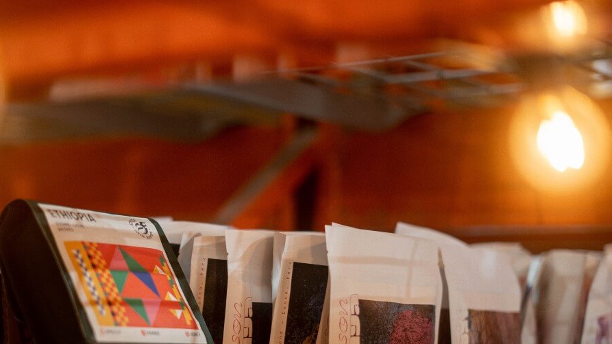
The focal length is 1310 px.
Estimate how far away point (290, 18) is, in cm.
164.6
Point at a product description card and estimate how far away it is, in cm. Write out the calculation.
Pixel: (122, 278)
Endpoints: (48, 204), (184, 343)
Apparent span = sqrt((184 - 48)^2 + (343 - 204)^2) = 194 px
Actual span: about 15.5 cm
Depth = focal length * actual span / apparent span = 1310 * 15.5 / 194 = 104.7 cm
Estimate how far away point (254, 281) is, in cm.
116.0
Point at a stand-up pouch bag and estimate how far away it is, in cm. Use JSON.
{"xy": [386, 332], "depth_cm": 113.9}
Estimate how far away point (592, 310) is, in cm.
138.2
